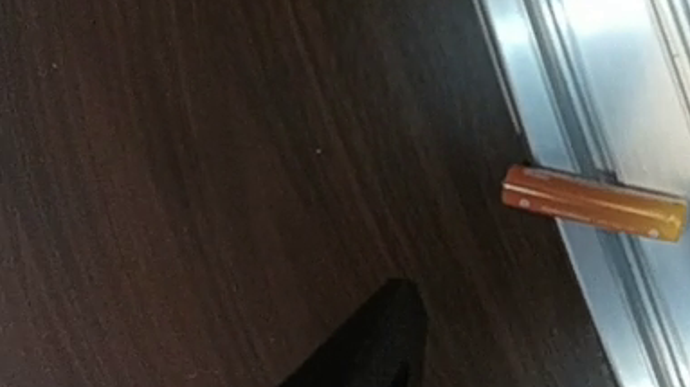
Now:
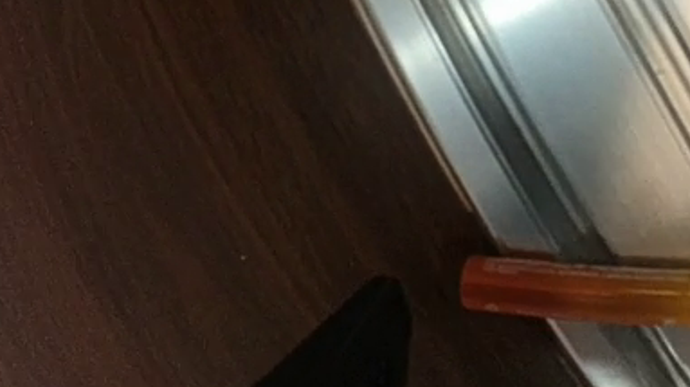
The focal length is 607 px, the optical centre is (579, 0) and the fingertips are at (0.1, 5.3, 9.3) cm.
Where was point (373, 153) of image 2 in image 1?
[454, 80]
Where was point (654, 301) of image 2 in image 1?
[643, 219]
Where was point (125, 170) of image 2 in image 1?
[224, 67]
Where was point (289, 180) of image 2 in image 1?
[377, 92]
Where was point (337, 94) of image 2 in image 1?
[435, 32]
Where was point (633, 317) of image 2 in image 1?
[624, 227]
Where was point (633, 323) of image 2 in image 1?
[623, 231]
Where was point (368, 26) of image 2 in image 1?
out of view
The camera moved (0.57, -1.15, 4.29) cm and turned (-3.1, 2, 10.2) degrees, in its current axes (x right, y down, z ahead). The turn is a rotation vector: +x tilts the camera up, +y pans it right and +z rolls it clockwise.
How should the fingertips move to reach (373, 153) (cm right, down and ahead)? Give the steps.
Same point in image 1: (454, 80)
Lens distortion: too large to triangulate
Estimated depth: about 11.1 cm
Right of the camera: about -4.0 cm
Down from the camera: about 3.0 cm
From the fingertips = (right, down, depth) - fingertips = (-4.0, 3.0, 11.1) - (0.1, 5.3, 9.3) = (-4.1, -2.3, 1.8) cm
Is that point where the fingertips would close? no
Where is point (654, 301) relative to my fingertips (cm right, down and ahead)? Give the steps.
Same point in image 1: (643, 219)
Lens distortion: too large to triangulate
Estimated depth: about 9.6 cm
Right of the camera: about 1.3 cm
Down from the camera: about 5.2 cm
From the fingertips = (right, down, depth) - fingertips = (1.3, 5.2, 9.6) - (0.1, 5.3, 9.3) = (1.2, -0.1, 0.3) cm
Is that point where the fingertips would close? yes
